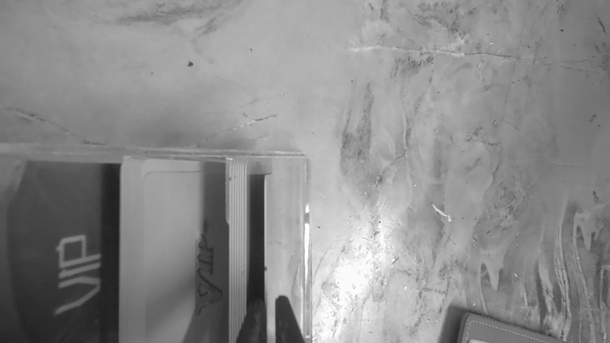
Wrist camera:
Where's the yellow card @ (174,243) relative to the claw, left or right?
Left
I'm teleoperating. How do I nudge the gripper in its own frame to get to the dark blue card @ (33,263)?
6.4 cm to the left, 3.3 cm up, 0.7 cm back
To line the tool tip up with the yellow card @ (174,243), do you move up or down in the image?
Up
